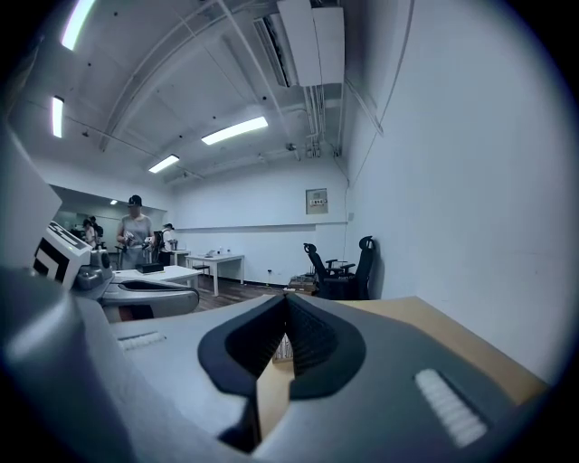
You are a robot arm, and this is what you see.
the spot at pixel (223, 205) depth (from camera) ... 12 ft
distance from camera to the spot at pixel (330, 113) ... 6 ft
Euclidean distance the spot at pixel (258, 235) to the spot at pixel (264, 193) ... 3 ft
more distant: the spot at pixel (258, 235) or the spot at pixel (342, 288) ... the spot at pixel (258, 235)
